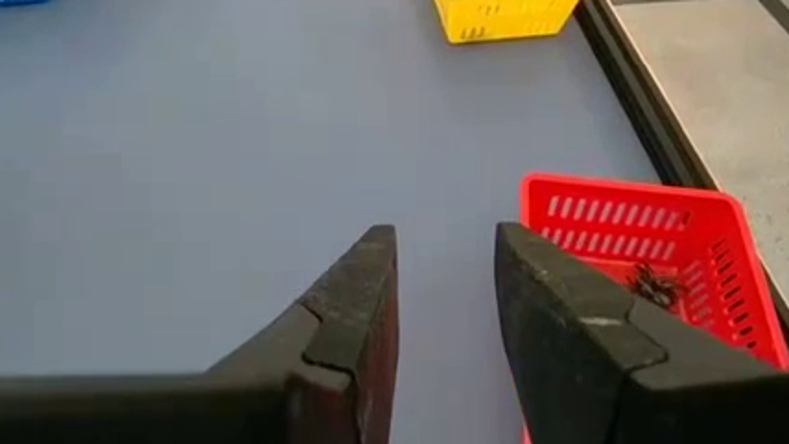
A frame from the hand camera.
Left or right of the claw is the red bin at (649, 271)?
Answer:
It's right for the red bin at (649, 271).
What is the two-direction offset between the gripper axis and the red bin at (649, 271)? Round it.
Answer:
Move the gripper 14 cm right and 12 cm down.
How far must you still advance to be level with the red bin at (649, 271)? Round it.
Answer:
20 cm forward.
